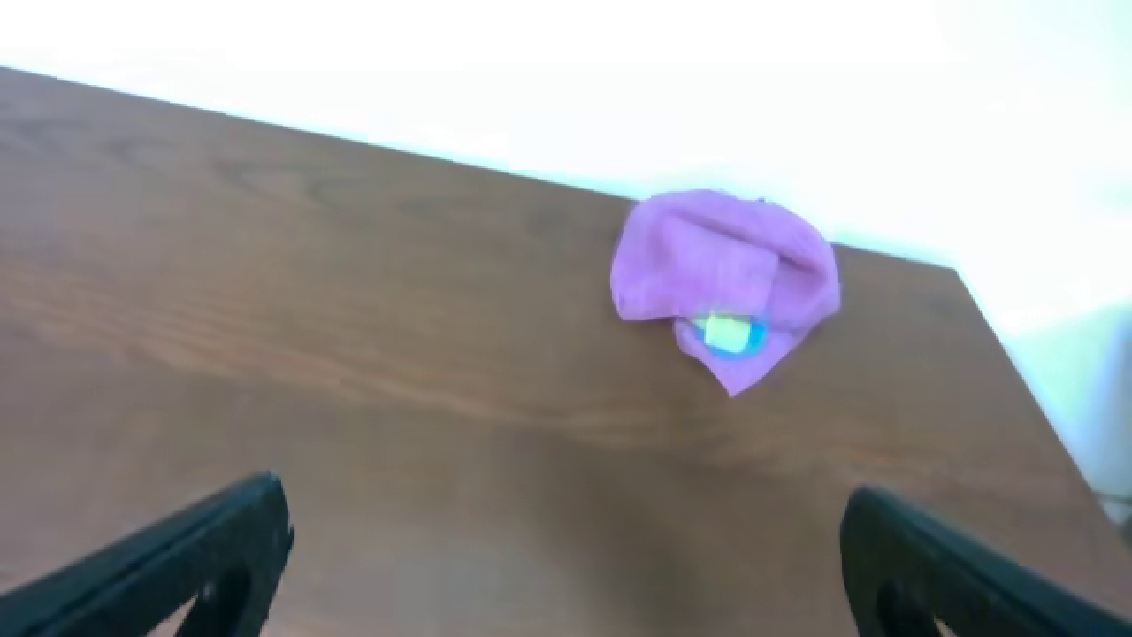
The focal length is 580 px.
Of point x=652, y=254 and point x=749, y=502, point x=749, y=502 is lower.
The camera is 0.392m above the table.
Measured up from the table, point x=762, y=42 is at 0.195m.
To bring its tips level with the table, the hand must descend 0.301m.
